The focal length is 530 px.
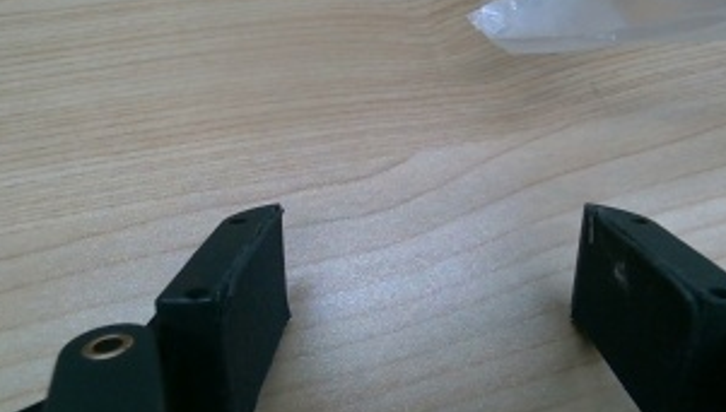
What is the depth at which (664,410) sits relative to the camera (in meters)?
0.066

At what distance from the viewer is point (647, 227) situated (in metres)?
0.078

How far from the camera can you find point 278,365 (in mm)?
102

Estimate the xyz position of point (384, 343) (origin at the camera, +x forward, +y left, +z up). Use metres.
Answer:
(0.104, -0.004, -0.027)

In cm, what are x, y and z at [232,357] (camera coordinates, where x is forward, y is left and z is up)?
(6.9, 1.7, -2.0)

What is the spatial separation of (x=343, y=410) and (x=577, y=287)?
0.168ft

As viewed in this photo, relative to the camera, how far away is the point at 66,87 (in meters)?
0.142

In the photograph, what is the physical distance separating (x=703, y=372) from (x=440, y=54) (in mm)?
106

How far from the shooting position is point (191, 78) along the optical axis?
0.143m

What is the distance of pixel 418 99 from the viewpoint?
0.449 feet

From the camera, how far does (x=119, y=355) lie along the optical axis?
0.210 feet

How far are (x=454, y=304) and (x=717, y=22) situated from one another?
0.387ft

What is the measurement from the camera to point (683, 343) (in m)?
0.062

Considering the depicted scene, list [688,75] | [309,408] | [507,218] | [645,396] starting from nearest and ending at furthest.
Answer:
[645,396] → [309,408] → [507,218] → [688,75]

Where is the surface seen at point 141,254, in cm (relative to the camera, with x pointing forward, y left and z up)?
(11.6, 4.9, -1.1)

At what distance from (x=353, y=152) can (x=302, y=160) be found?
12 mm

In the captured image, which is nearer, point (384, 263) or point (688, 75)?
point (384, 263)

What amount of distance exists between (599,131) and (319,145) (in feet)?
0.230

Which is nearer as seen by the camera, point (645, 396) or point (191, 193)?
point (645, 396)

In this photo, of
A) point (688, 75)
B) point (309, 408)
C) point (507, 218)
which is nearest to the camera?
point (309, 408)

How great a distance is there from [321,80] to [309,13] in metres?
0.028

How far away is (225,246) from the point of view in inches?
3.12
